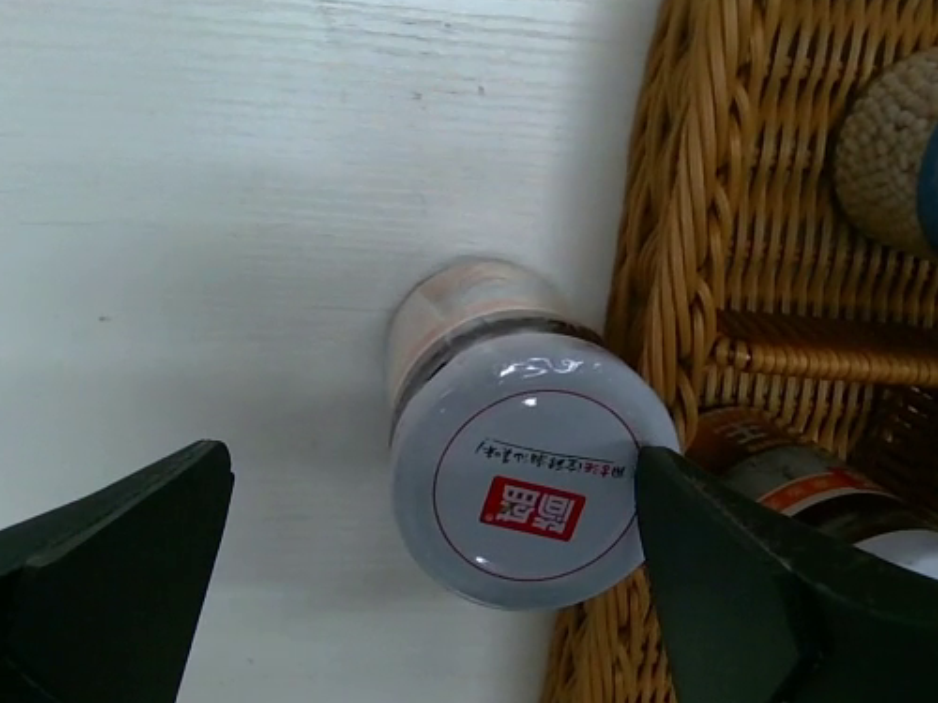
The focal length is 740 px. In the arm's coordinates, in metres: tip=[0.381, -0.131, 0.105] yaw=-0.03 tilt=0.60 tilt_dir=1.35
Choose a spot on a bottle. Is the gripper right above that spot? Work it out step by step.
Bottle: pixel (526, 420)
Going straight down, the gripper lands at: (428, 462)
Error right in the picture ≈ 0.020 m
Error up in the picture ≈ 0.010 m
Picture right, in the arm's axes = (cos(yaw), sin(yaw)) = (cos(-0.03), sin(-0.03)) = (1.000, -0.030)
Picture up, in the arm's axes = (-sin(yaw), cos(yaw)) = (0.030, 1.000)
Move = error right × picture right + error up × picture up = 0.020 × (1.000, -0.030) + 0.010 × (0.030, 1.000) = (0.020, 0.009) m
Goal = tip + move = (0.381, -0.131) + (0.020, 0.009) = (0.401, -0.122) m
Distance to move = √(0.020² + 0.009²) = 0.022 m
Lined up (within 0.02 m)? 0.022 ≥ 0.02, so no
